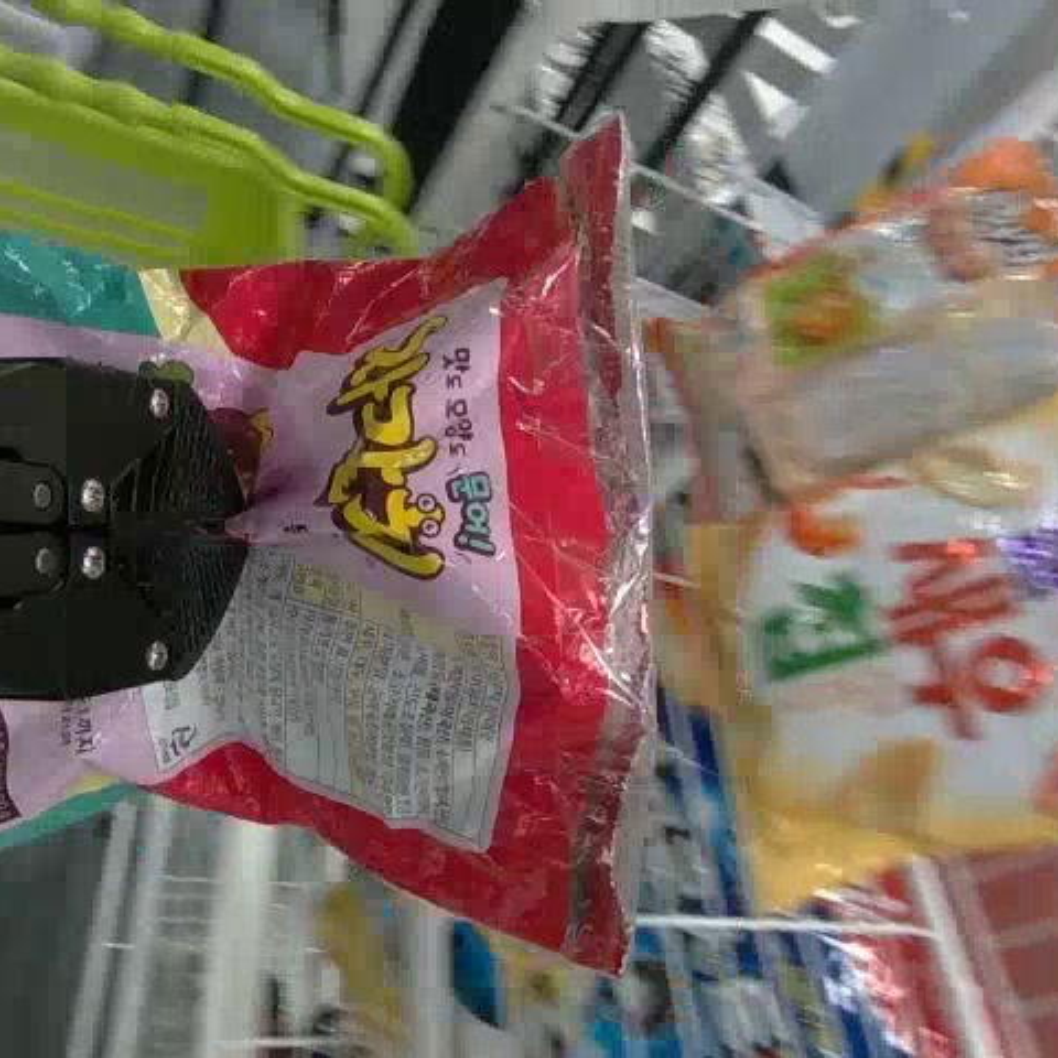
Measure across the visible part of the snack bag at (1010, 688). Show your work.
True size ≈ 15.9 cm
Edges: (952, 441), (1046, 840)
Size in pixels = √((1046 - 952)² + (840 - 441)²) = 410 px
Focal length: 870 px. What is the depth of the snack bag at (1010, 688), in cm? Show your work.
Distance = focal length · true size / size in pixels = 870 · 15.9 / 410 = 33.7 cm
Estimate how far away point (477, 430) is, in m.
0.175
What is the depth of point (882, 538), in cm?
36.0
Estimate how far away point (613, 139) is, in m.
0.170
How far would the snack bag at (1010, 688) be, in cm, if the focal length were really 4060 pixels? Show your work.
Distance = focal length · true size / size in pixels = 4060 · 15.9 / 410 = 157.4 cm
